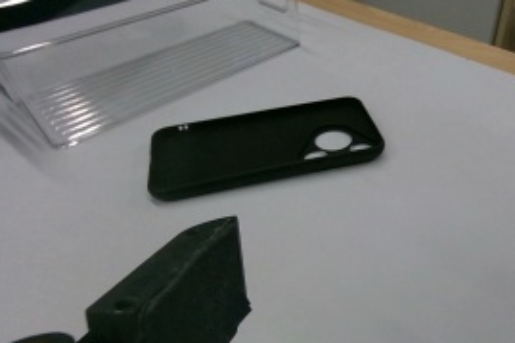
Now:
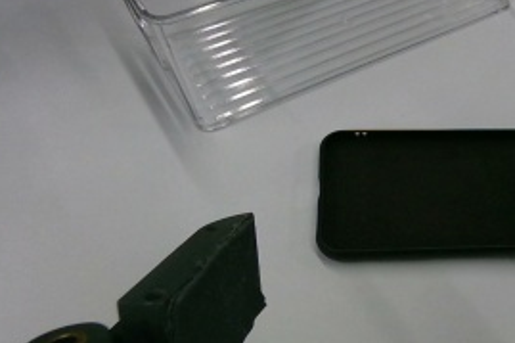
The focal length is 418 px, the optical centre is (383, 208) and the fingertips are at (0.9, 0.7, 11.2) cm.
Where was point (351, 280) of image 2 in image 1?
[176, 211]
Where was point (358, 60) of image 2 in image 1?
[184, 90]
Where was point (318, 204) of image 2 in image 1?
[150, 170]
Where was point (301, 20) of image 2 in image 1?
[138, 73]
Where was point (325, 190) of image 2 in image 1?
[154, 162]
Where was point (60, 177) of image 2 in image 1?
out of view
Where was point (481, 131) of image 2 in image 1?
[272, 110]
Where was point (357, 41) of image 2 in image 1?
[182, 79]
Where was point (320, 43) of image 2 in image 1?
[153, 84]
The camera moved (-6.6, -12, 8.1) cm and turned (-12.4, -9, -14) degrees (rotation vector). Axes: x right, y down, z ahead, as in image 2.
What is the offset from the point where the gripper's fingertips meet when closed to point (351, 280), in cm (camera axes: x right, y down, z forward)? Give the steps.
In image 1: (176, 211)
Lens distortion: small
Without the rotation = (176, 211) rotated by (12.4, 9, 14) degrees = (263, 81)
Disparity in y = 81 - 280 = -199 px
Pixels from centre = 81 - 208 = -127 px
Depth = (focal length * move down - pixels from centre * move ahead) / disparity = (418 * (-12) - (-127) * 8.1) / (-199) = (-5016 - (-1028.7)) / (-199) = -3987.3 / (-199) = 20.0 cm
Right of the camera = (x - centre x) * depth / focal length = (351 - 383) * 20.0 / 418 = -1.5 cm
Down from the camera = (y - centre y) * depth / focal length = (280 - 208) * 20.0 / 418 = 3.4 cm
From the fingertips = (right, down, depth) - fingertips = (-1.5, 3.4, 20.0) - (0.9, 0.7, 11.2) = (-2.4, 2.7, 8.8) cm
Between the fingers? no
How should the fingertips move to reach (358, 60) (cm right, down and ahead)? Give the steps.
In image 1: (184, 90)
Lens distortion: small
Without the rotation = (184, 90) rotated by (12.4, 9, 14) degrees = (290, -45)
Disparity in y = -45 - 60 = -105 px
Pixels from centre = -45 - 208 = -253 px
Depth = (focal length * move down - pixels from centre * move ahead) / disparity = (418 * (-12) - (-253) * 8.1) / (-105) = (-5016 - (-2049.3)) / (-105) = -2966.7 / (-105) = 28.3 cm
Right of the camera = (x - centre x) * depth / focal length = (358 - 383) * 28.3 / 418 = -1.7 cm
Down from the camera = (y - centre y) * depth / focal length = (60 - 208) * 28.3 / 418 = -10.0 cm
From the fingertips = (right, down, depth) - fingertips = (-1.7, -10.0, 28.3) - (0.9, 0.7, 11.2) = (-2.6, -10.7, 17.1) cm
Between the fingers? no
